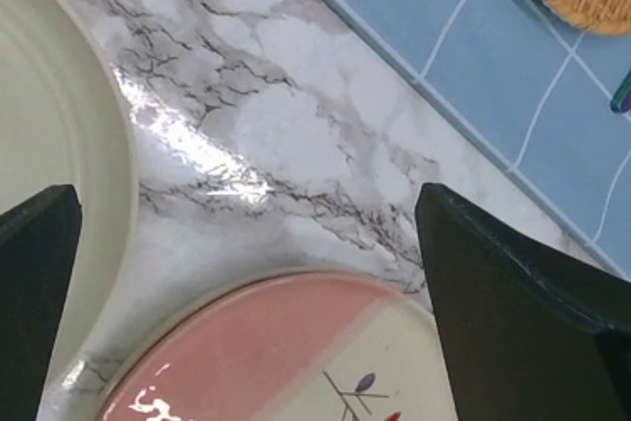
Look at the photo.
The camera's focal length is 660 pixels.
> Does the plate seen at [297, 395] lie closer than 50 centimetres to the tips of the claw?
Yep
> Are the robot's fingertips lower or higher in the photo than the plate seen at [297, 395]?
Higher
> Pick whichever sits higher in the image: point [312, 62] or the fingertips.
Point [312, 62]
